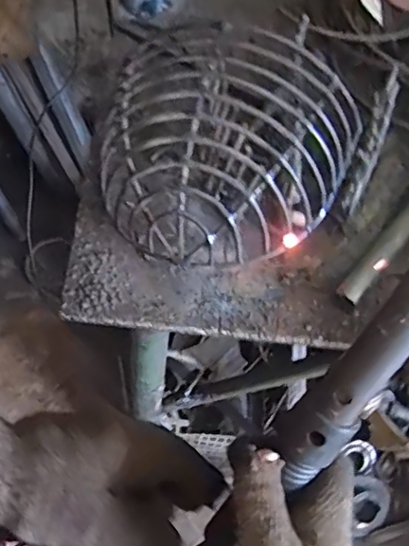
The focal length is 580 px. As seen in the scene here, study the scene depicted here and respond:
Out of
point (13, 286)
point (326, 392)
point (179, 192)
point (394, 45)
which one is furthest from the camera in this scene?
point (13, 286)

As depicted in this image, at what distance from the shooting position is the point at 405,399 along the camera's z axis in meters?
1.25

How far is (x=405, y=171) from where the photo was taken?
63.7 centimetres

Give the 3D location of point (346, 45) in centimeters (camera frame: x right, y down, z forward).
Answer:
(15.9, -25.6, 68.9)

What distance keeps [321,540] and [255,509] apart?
0.04 metres

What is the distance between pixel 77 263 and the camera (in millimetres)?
523

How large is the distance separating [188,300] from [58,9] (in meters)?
1.04

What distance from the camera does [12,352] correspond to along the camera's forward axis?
141.3 centimetres

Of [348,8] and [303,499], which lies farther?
[348,8]

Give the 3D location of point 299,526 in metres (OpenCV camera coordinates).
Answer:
(0.053, 0.141, 0.314)

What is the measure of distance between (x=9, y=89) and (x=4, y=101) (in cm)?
3.5

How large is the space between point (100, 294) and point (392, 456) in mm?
1016

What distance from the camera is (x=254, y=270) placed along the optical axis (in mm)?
546

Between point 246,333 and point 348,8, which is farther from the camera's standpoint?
point 348,8

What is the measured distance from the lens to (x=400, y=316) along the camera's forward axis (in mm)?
283

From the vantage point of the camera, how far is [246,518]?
12.04 inches

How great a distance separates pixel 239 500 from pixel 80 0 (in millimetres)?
1183

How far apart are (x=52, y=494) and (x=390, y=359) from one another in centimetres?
19.5

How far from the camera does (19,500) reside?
0.996 feet

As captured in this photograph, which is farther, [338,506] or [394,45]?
[394,45]

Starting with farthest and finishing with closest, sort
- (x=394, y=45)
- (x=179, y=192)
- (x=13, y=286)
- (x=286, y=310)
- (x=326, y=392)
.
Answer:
(x=13, y=286) → (x=394, y=45) → (x=286, y=310) → (x=179, y=192) → (x=326, y=392)

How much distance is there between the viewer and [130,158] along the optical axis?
504mm

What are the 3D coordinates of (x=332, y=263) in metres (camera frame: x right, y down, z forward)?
(0.123, -0.008, 0.570)
